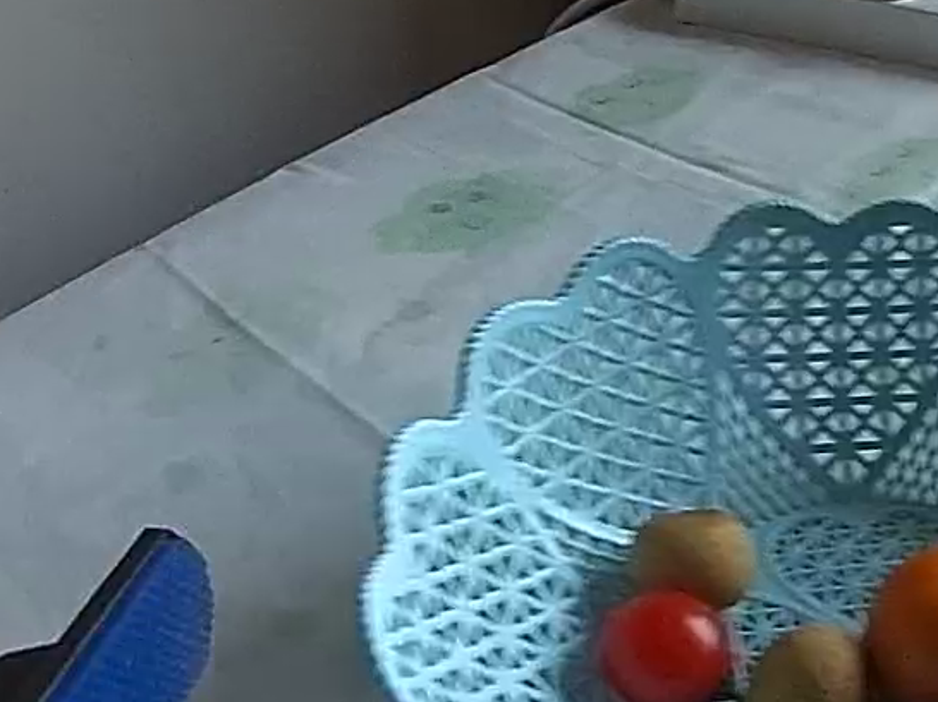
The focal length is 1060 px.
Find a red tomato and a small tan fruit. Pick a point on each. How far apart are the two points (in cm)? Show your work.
Red tomato: at (660, 644), depth ≈ 20.2 cm
Small tan fruit: at (698, 551), depth ≈ 22.1 cm
Difference across the image ≈ 1.7 cm
Depth difference = 22.1 - 20.2 = 1.9 cm
Distance = √(difference across the image² + depth difference²) = √(1.7² + 1.9²) = 2.5 cm
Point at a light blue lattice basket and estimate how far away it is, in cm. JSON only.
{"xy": [870, 381], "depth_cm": 27.3}
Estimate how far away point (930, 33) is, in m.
0.481
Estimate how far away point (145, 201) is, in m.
0.666
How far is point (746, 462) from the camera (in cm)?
26.3
